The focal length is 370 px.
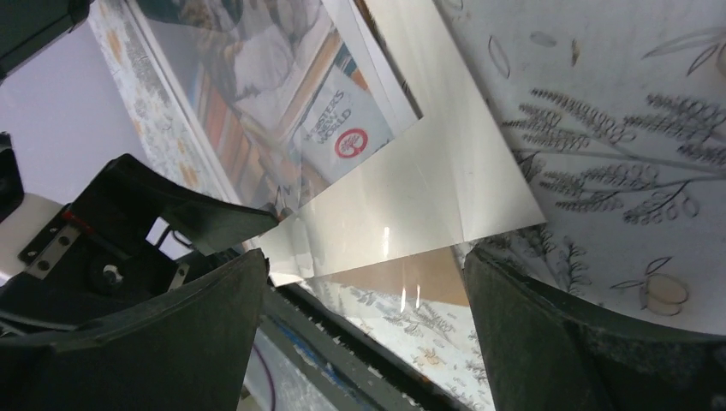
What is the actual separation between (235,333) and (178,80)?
0.319 metres

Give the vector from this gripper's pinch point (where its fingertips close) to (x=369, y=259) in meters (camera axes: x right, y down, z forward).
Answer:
(0.003, 0.010, 0.064)

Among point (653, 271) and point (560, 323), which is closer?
point (560, 323)

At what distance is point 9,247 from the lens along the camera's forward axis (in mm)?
203

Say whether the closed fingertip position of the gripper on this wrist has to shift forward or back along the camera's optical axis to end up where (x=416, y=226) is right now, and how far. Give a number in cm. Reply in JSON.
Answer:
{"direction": "forward", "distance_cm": 2.0}

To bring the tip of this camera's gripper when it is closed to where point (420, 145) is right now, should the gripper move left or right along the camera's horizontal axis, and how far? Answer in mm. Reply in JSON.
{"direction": "right", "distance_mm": 22}

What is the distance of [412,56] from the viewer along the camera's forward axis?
0.435 ft

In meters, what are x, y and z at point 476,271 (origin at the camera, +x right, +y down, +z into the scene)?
(0.039, 0.022, 0.131)

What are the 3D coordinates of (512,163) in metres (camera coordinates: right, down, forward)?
(0.047, -0.015, 0.120)

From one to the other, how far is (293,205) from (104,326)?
19.3 centimetres

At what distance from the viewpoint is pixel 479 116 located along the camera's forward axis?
0.121 m

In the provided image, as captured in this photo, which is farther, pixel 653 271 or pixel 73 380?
pixel 653 271

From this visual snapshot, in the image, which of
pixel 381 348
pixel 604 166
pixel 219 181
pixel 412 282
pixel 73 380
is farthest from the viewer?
pixel 219 181

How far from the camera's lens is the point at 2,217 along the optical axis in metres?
0.206

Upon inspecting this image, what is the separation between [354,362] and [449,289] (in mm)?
161

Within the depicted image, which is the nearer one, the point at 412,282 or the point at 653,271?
the point at 653,271

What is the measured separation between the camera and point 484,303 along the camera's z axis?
0.404 feet

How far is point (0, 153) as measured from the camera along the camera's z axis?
0.196 m

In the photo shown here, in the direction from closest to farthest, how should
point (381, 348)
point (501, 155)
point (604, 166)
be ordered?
point (604, 166) < point (501, 155) < point (381, 348)

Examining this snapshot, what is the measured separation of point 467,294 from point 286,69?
0.145 m

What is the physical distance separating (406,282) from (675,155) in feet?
0.426

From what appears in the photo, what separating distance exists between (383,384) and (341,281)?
0.086 metres

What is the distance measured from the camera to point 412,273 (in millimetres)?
187

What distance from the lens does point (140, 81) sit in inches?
18.98

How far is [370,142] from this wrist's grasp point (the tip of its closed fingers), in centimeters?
5.3

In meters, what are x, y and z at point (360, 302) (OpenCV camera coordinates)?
(-0.004, 0.062, 0.247)

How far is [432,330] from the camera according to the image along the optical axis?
195 mm
